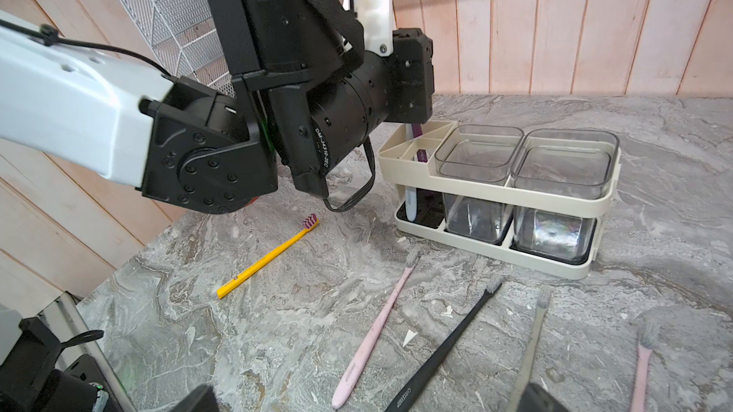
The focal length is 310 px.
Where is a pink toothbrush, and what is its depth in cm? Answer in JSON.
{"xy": [355, 370], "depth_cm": 31.9}
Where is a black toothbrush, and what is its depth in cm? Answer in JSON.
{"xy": [404, 399], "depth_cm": 28.6}
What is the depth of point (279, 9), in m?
0.166
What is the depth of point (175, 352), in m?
0.416
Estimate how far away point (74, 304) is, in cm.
56.5
